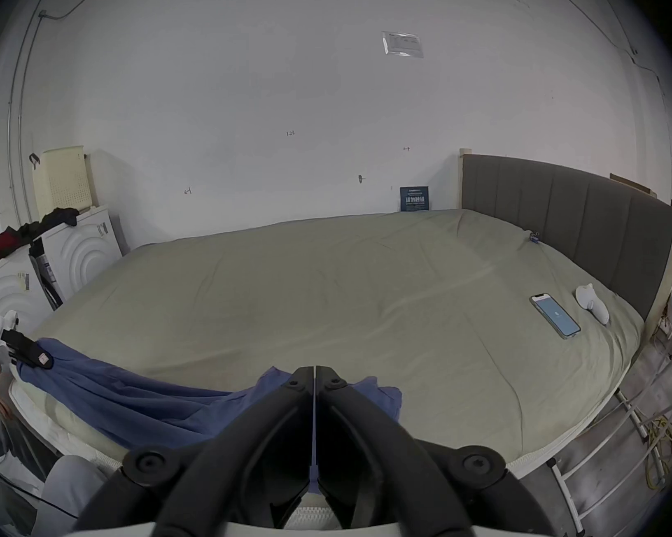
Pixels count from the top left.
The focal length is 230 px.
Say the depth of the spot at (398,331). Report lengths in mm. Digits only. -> 407
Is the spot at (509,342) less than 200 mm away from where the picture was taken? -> No.
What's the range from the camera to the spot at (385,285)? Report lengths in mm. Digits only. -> 546
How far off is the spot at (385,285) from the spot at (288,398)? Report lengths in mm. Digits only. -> 487
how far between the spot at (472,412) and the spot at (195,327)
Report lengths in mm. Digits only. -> 532
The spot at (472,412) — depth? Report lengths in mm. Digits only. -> 243
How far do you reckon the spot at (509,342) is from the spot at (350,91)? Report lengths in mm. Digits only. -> 1250
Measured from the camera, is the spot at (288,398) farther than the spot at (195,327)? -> No.
